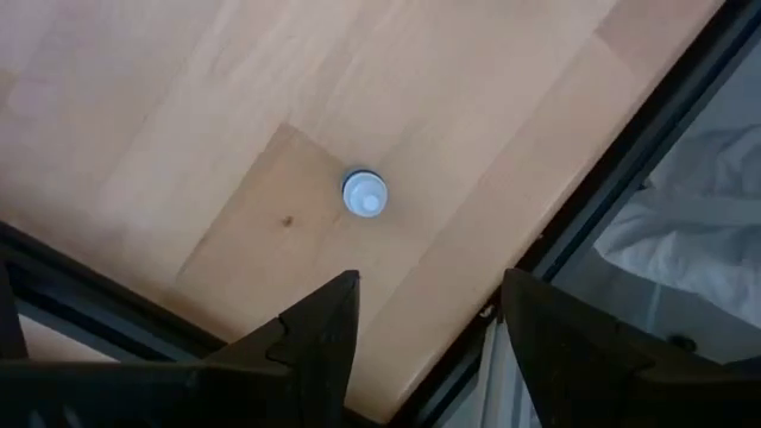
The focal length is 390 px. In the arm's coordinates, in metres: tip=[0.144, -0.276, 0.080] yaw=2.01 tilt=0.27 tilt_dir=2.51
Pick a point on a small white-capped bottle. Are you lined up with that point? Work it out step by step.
Small white-capped bottle: pixel (365, 195)
Where the gripper would land: (362, 218)
Gap right in the image ≈ -0.005 m
Gap up in the image ≈ 0.018 m
Image right, in the arm's axes = (cos(yaw), sin(yaw)) = (cos(2.01), sin(2.01)) = (-0.425, 0.905)
Image up, in the arm's axes = (-sin(yaw), cos(yaw)) = (-0.905, -0.425)
Move = gap right × image right + gap up × image up = -0.005 × (-0.425, 0.905) + 0.018 × (-0.905, -0.425) = (-0.014, -0.012) m
Target = tip + move = (0.144, -0.276) + (-0.014, -0.012) = (0.130, -0.288) m
Distance to move = √((-0.014)² + (-0.012)²) = 0.018 m
Lined up (within 0.02 m)? 0.018 < 0.02, so yes
